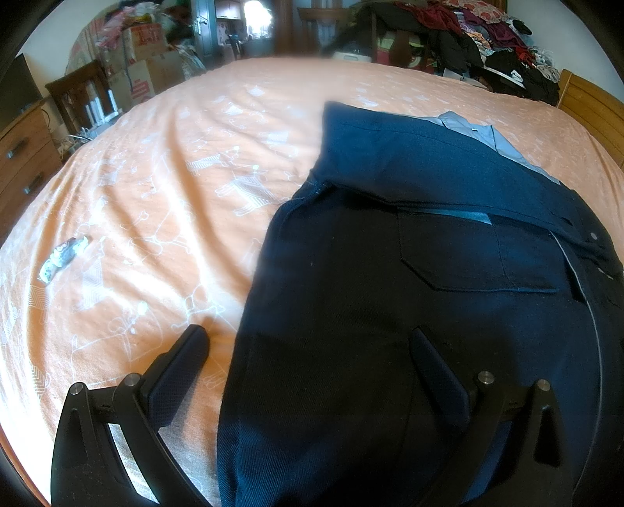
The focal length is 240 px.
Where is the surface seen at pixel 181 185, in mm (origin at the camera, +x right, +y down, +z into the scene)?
(-120, -75, 195)

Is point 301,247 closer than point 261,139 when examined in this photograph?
Yes

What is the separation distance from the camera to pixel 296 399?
9.0 centimetres

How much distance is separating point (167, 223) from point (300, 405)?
0.159 metres

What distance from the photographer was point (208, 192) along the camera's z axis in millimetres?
189

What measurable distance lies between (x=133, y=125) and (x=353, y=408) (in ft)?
1.804

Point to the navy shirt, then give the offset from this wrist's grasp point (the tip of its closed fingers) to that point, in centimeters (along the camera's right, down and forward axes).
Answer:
(390, 312), offset (4.3, -1.0, -0.9)

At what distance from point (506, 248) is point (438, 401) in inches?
5.90

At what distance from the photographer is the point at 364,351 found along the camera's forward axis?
0.108 meters

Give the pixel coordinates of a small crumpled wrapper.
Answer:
[62, 259]

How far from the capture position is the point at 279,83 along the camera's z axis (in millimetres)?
419

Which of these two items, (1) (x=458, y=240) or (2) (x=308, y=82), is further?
(2) (x=308, y=82)

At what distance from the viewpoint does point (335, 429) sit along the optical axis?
0.080 metres

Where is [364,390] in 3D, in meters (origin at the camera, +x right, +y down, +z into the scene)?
(0.024, 0.055, 0.094)

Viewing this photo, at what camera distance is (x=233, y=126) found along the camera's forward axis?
0.280 m

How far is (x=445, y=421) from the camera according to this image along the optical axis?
6.5 centimetres

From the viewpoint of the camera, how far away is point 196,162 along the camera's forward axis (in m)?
0.223

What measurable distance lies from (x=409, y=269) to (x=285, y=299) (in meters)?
0.077

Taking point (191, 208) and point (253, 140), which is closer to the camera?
point (191, 208)

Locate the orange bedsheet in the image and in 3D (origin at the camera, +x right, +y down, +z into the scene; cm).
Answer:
[164, 203], at (-12.7, -5.4, 17.9)
